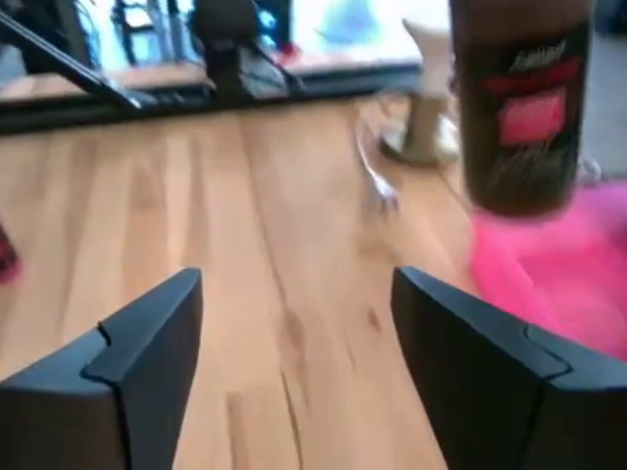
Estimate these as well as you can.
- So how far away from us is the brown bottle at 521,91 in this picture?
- 125 millimeters
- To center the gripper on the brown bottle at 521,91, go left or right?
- right
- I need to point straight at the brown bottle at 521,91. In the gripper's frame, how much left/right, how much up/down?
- 60 millimeters to the right and 43 millimeters up
